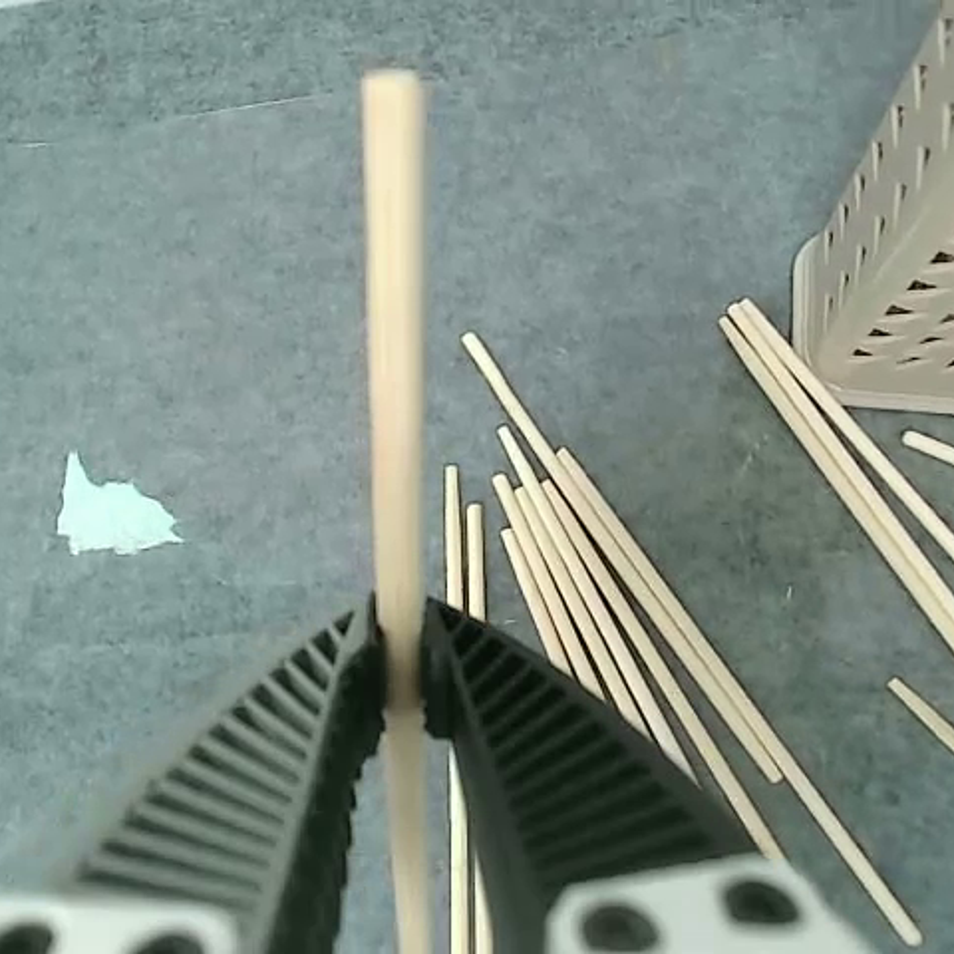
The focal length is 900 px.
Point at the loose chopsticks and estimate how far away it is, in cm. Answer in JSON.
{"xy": [619, 597], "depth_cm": 31.6}
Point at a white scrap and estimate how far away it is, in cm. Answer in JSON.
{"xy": [114, 513], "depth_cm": 34.4}
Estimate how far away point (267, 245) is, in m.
0.378
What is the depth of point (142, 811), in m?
0.087
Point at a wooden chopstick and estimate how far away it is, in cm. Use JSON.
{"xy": [394, 338], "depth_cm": 10.5}
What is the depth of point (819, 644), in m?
0.311
